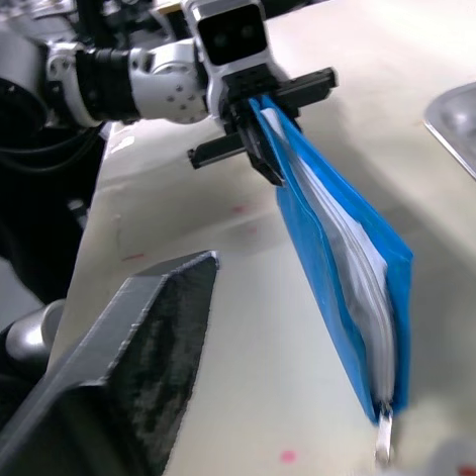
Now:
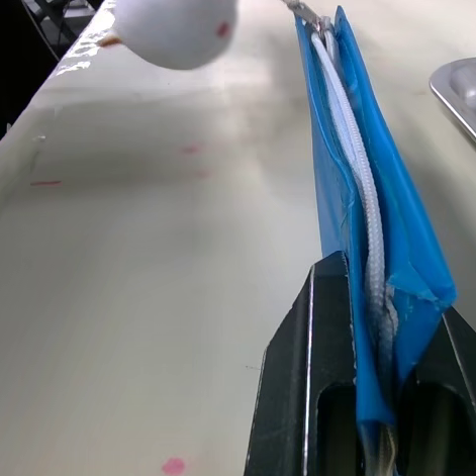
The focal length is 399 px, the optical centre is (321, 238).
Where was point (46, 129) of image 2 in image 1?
[118, 208]
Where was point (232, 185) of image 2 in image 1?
[279, 236]
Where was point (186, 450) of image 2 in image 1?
[292, 444]
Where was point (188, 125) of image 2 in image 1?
[230, 186]
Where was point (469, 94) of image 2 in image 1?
[459, 120]
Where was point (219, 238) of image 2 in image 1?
[279, 284]
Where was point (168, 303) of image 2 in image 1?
[254, 342]
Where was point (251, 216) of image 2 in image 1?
[299, 262]
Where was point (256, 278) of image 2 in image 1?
[314, 313]
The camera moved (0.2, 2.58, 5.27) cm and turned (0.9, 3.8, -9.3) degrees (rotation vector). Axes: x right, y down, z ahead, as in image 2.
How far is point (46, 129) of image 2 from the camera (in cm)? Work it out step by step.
In image 1: (118, 208)
Lens distortion: small
With the camera's turn undone = (118, 208) rotated by (-0.9, -3.8, 9.3) degrees = (91, 178)
Parallax in y = 178 - 129 = 49 px
Pixels from centre = 178 - 238 = -60 px
Depth = (focal length × move down - pixels from centre × move ahead) / parallax = (399 × 2.58 - (-60) × 5.27) / 49 = (1029.42 - (-316.2)) / 49 = 1345.62 / 49 = 27.5 cm
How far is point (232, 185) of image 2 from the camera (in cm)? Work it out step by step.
In image 1: (279, 236)
Lens distortion: small
With the camera's turn undone = (279, 236) rotated by (-0.9, -3.8, 9.3) degrees = (253, 233)
Parallax in y = 233 - 185 = 48 px
Pixels from centre = 233 - 238 = -5 px
Depth = (focal length × move down - pixels from centre × move ahead) / parallax = (399 × 2.58 - (-5) × 5.27) / 48 = (1029.42 - (-26.35)) / 48 = 1055.77 / 48 = 22.0 cm
